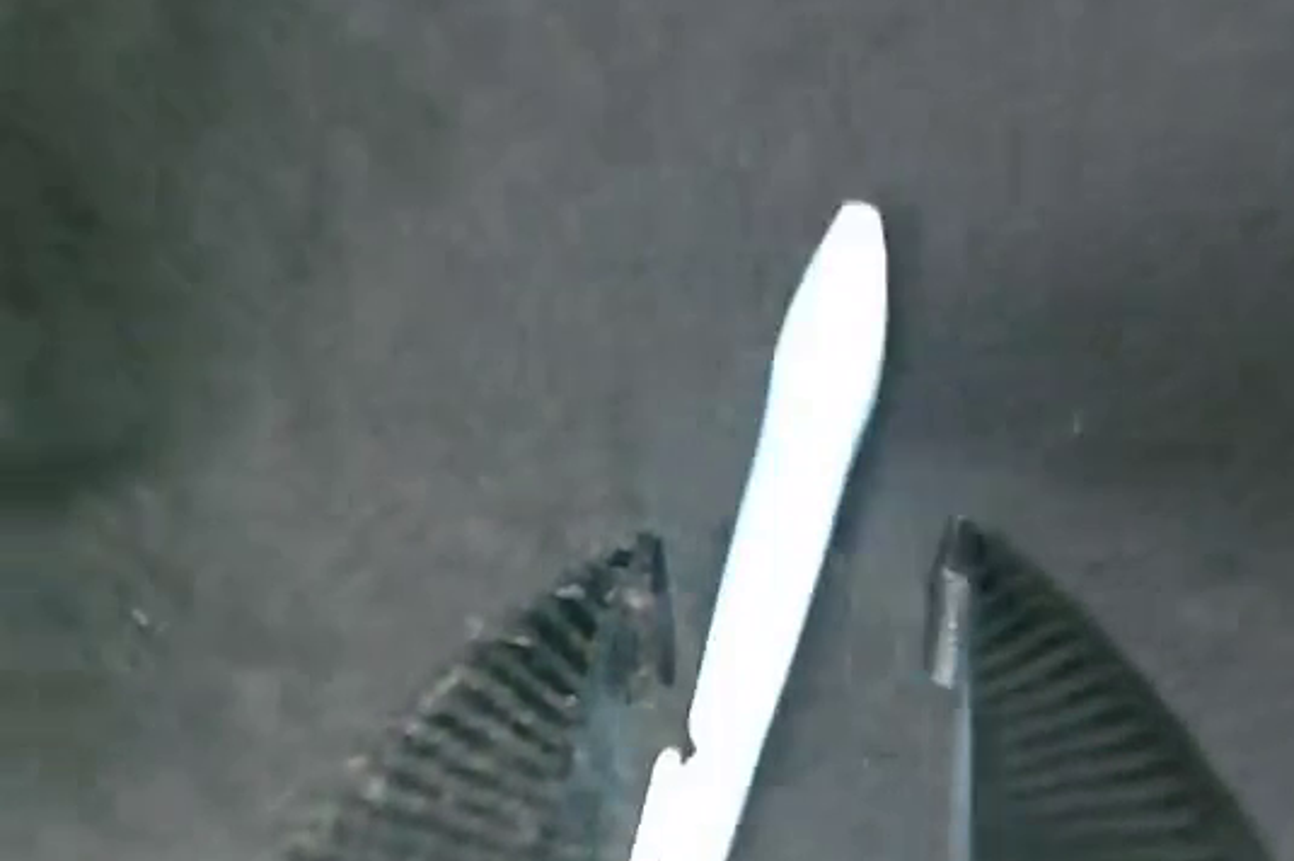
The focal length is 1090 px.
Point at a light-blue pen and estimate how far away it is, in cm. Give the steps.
Position in the image: (809, 388)
Edge pixels: (716, 601), (804, 627)
Span in the image = sqrt((804 - 716)^2 + (627 - 601)^2) = 92 px
Actual span: about 1.2 cm
Distance = focal length * actual span / span in the image = 1090 * 1.2 / 92 = 14.2 cm
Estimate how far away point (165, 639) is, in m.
0.162
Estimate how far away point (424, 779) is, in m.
0.093
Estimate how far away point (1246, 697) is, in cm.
15.3
